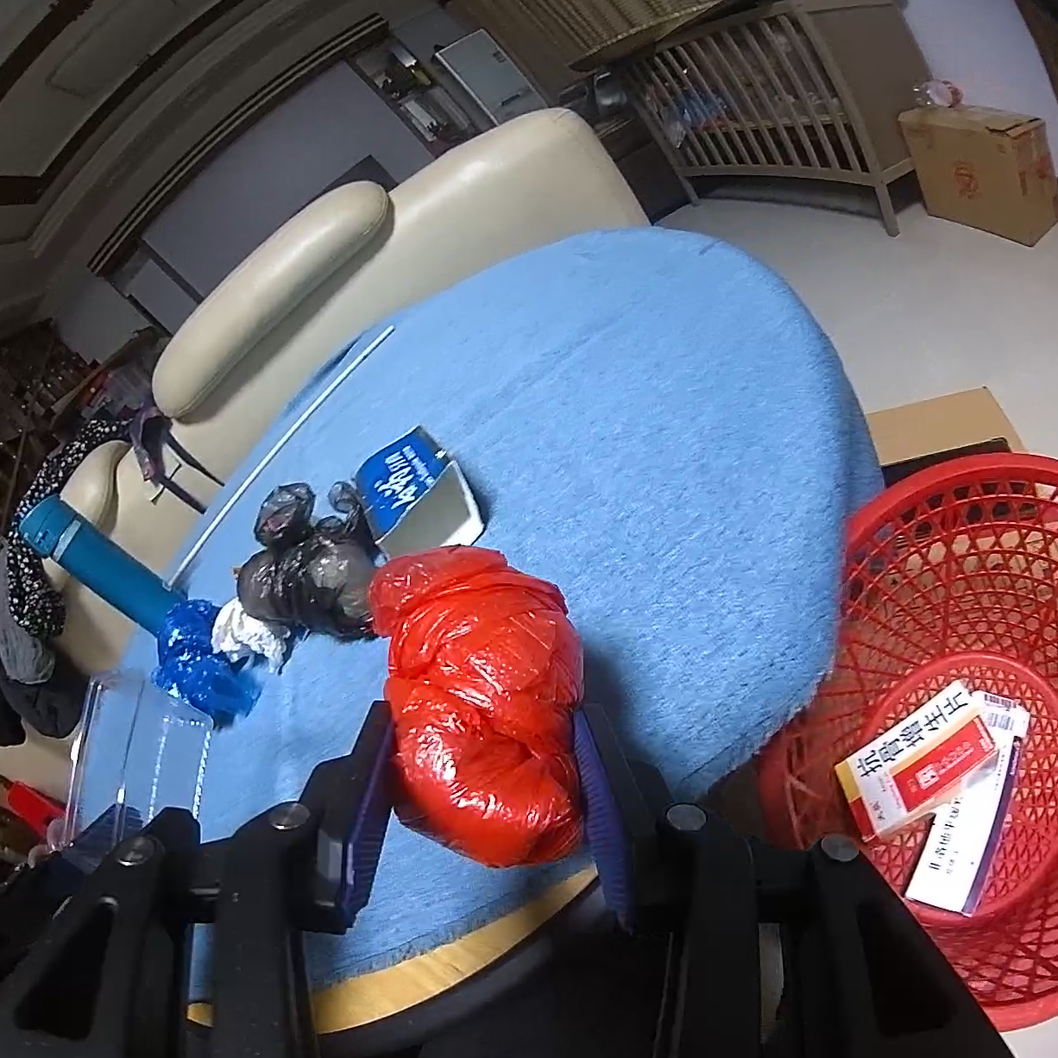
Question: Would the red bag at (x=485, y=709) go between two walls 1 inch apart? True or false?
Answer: false

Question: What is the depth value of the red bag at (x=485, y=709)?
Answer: 4.1 inches

